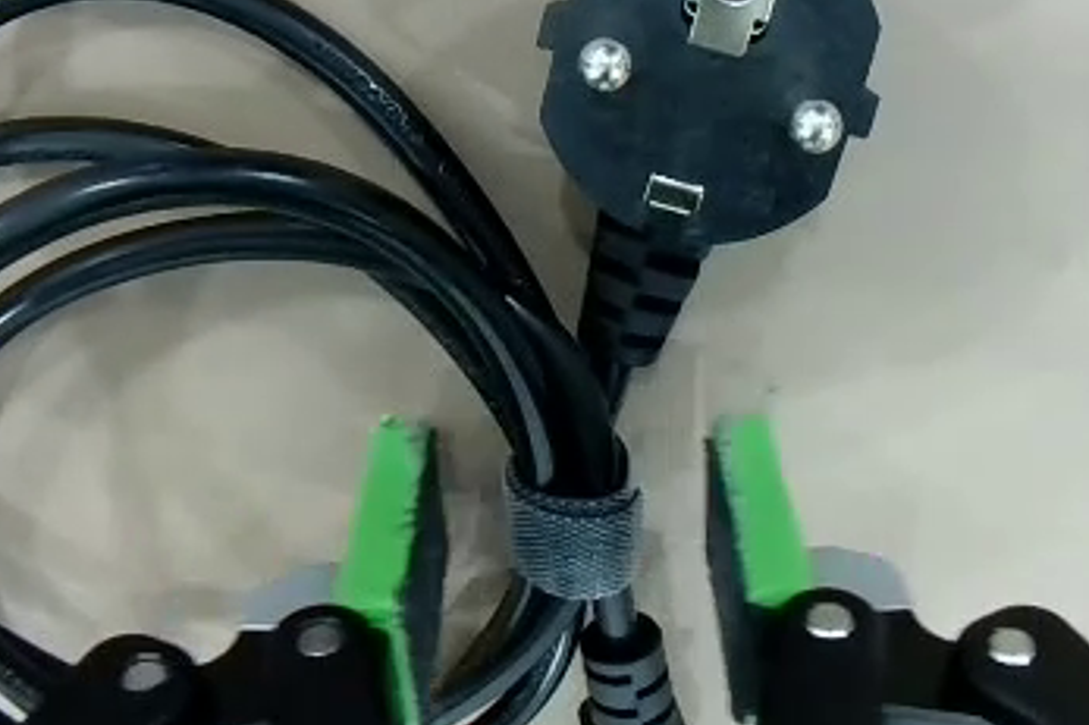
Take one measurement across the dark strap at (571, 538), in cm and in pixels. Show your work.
Real size ≈ 1.6 cm
Endpoints: (511, 534), (636, 544)
Size in the image = √((636 - 511)² + (544 - 534)²) = 125 px
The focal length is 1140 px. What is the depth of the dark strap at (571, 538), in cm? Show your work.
Depth = focal length · real size / size in the image = 1140 · 1.6 / 125 = 14.6 cm
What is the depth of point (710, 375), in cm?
16.0
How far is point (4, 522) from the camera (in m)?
0.16
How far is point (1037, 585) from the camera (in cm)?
18.0
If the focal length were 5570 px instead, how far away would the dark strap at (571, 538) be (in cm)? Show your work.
Depth = focal length · real size / size in the image = 5570 · 1.6 / 125 = 71.3 cm
